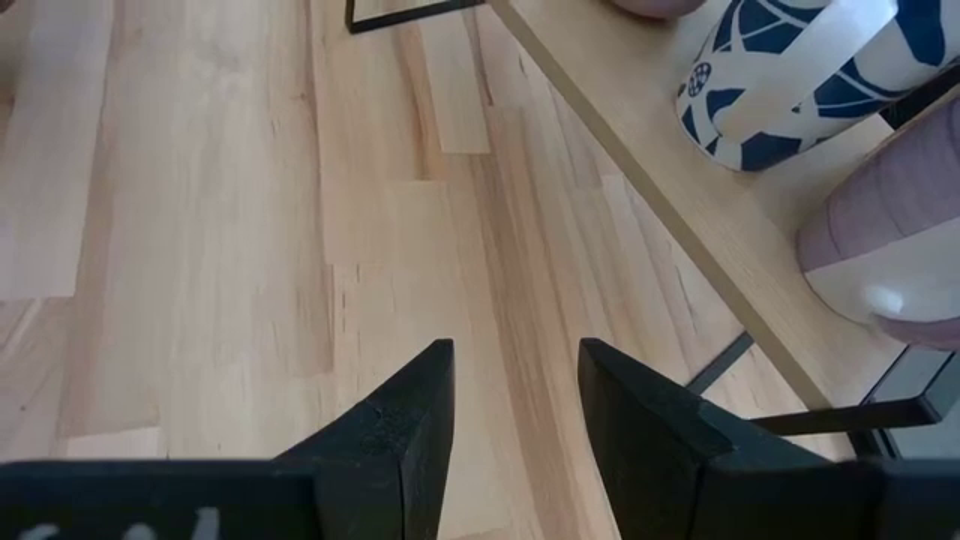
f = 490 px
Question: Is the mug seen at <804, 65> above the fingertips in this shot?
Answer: yes

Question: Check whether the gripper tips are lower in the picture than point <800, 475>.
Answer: no

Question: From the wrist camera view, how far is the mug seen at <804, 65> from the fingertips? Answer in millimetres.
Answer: 150

